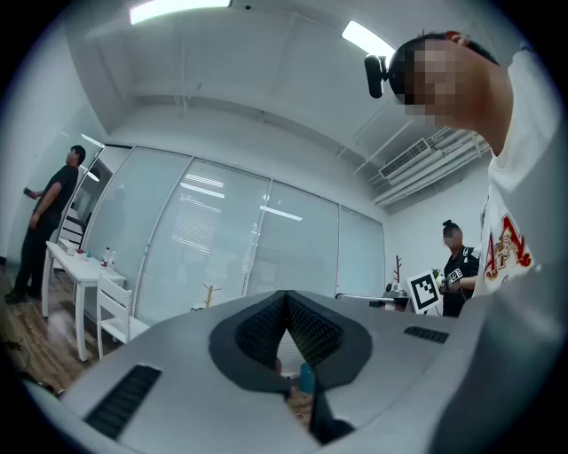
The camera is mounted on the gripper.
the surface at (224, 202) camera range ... 5 feet
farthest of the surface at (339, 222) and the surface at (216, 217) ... the surface at (339, 222)
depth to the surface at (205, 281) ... 4 feet
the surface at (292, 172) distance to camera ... 6 feet
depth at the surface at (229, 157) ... 5 feet
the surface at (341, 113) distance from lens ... 5 feet
